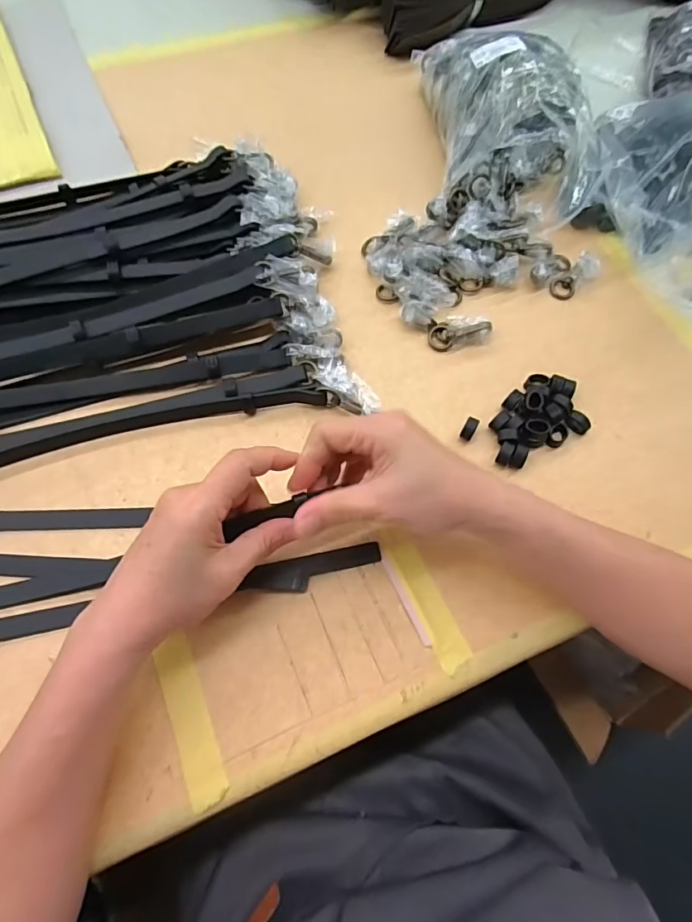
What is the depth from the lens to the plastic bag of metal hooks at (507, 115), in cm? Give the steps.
Edges: (543, 35), (544, 222)
Actual size parallel to the image plane ~ 19.9 cm
Apparent size = sqrt((544 - 543)**2 + (222 - 35)**2) = 187 px
Focal length ~ 480 px
Distance from the camera = focal length * actual size / apparent size = 480 * 19.9 / 187 = 51.1 cm
